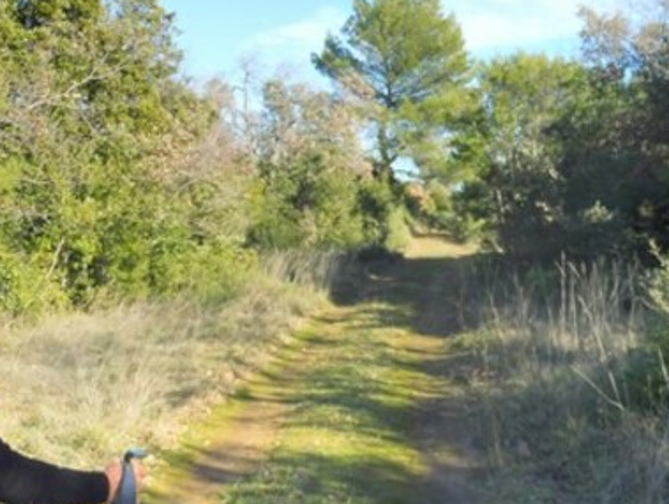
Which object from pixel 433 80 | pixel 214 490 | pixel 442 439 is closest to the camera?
pixel 214 490

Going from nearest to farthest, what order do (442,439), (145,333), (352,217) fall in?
1. (442,439)
2. (145,333)
3. (352,217)

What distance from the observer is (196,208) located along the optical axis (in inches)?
680

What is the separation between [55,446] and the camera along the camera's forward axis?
703 cm

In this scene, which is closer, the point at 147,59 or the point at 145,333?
the point at 145,333

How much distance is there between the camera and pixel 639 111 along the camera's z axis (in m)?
13.9

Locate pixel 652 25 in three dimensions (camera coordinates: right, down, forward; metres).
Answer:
(4.66, -3.30, 13.28)

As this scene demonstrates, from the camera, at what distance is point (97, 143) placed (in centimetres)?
1444

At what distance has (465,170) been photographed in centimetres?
3895

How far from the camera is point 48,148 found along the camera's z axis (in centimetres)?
1355

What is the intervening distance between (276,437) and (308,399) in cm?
162

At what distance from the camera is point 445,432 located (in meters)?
8.15

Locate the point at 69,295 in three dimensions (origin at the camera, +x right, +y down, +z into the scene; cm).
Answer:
(-427, 71, 1437)

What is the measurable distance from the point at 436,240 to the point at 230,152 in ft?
75.5

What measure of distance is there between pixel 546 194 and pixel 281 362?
26.6 ft

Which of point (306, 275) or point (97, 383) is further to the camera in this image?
point (306, 275)

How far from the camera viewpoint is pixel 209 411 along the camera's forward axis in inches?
351

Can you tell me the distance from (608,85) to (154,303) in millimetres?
8564

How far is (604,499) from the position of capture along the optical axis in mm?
5392

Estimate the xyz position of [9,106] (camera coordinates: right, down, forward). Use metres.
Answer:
(-4.54, -2.02, 12.72)

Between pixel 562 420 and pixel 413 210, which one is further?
pixel 413 210

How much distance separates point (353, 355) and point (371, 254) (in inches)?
637

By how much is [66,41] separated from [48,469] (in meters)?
12.9
